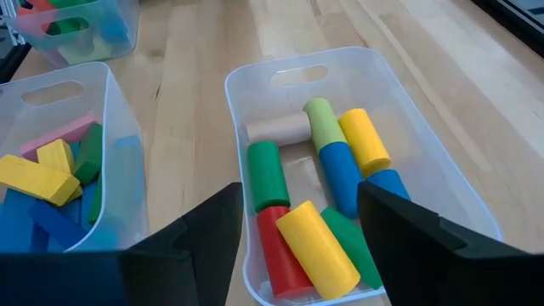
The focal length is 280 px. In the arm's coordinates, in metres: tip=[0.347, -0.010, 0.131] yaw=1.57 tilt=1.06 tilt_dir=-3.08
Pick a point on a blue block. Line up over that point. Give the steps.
Blue block: pixel (341, 169)
Going straight down, the gripper lands at: (303, 277)
Error right in the image ≈ 0.037 m
Error up in the image ≈ 0.085 m
Image right, in the arm's axes = (cos(yaw), sin(yaw)) = (cos(1.57), sin(1.57)) = (0.001, 1.000)
Image up, in the arm's axes = (-sin(yaw), cos(yaw)) = (-1.000, 0.001)
Move = error right * image right + error up * image up = 0.037 * (0.001, 1.000) + 0.085 * (-1.000, 0.001) = (-0.085, 0.037) m
New position = tip + move = (0.347, -0.010) + (-0.085, 0.037) = (0.262, 0.027) m
Length of the move = sqrt((-0.085)^2 + 0.037^2) = 0.093 m
Lined up already (within 0.02 m)? 0.093 >= 0.02, so no
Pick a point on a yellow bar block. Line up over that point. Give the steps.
Yellow bar block: pixel (320, 254)
Going straight down, the gripper lands at: (303, 277)
Error right in the image ≈ 0.012 m
Error up in the image ≈ 0.009 m
Image right, in the arm's axes = (cos(yaw), sin(yaw)) = (cos(1.57), sin(1.57)) = (0.001, 1.000)
Image up, in the arm's axes = (-sin(yaw), cos(yaw)) = (-1.000, 0.001)
Move = error right * image right + error up * image up = 0.012 * (0.001, 1.000) + 0.009 * (-1.000, 0.001) = (-0.009, 0.012) m
New position = tip + move = (0.347, -0.010) + (-0.009, 0.012) = (0.338, 0.002) m
Length of the move = sqrt((-0.009)^2 + 0.012^2) = 0.015 m
Lined up already (within 0.02 m)? 0.015 < 0.02, so yes
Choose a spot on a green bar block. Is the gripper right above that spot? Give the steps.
Green bar block: pixel (346, 230)
Going straight down, the gripper lands at: (303, 277)
Error right in the image ≈ 0.033 m
Error up in the image ≈ 0.032 m
Image right, in the arm's axes = (cos(yaw), sin(yaw)) = (cos(1.57), sin(1.57)) = (0.001, 1.000)
Image up, in the arm's axes = (-sin(yaw), cos(yaw)) = (-1.000, 0.001)
Move = error right * image right + error up * image up = 0.033 * (0.001, 1.000) + 0.032 * (-1.000, 0.001) = (-0.032, 0.033) m
New position = tip + move = (0.347, -0.010) + (-0.032, 0.033) = (0.315, 0.023) m
Length of the move = sqrt((-0.032)^2 + 0.033^2) = 0.046 m
Lined up (within 0.02 m)? 0.046 >= 0.02, so no
